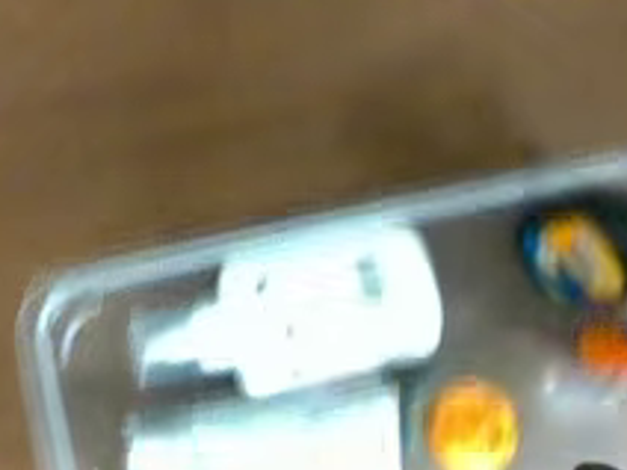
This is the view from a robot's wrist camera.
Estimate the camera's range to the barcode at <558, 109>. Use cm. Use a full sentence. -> I can't see the barcode here.
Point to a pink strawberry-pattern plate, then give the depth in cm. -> I don't see the pink strawberry-pattern plate anywhere in the frame.
